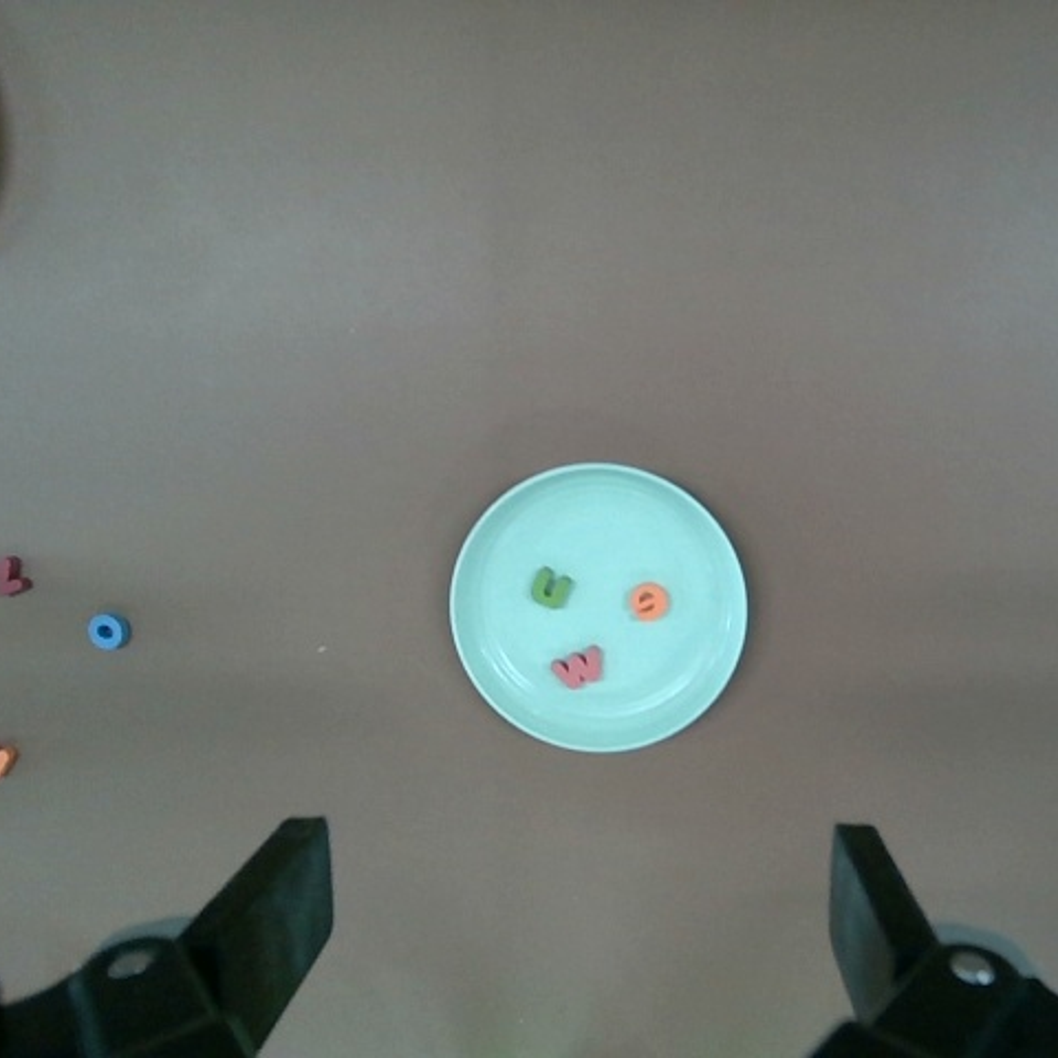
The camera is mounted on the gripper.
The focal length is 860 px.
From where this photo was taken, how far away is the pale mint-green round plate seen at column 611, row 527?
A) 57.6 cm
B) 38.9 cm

A

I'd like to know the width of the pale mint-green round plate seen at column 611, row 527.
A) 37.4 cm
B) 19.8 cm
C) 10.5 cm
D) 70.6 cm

B

